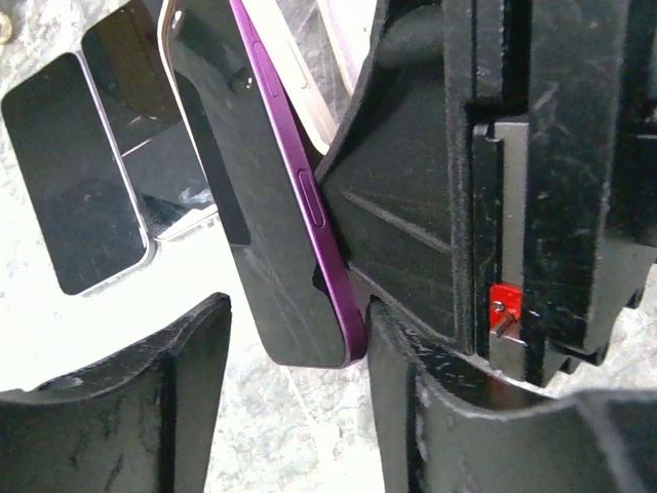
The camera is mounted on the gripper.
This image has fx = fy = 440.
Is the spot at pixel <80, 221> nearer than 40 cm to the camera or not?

Yes

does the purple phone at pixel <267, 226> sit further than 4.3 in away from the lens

Yes

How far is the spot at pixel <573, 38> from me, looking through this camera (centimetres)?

5.1

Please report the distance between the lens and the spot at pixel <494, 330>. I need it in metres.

0.078

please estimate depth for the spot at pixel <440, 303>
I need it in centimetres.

10.1

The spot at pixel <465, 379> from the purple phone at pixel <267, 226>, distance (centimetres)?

8.3

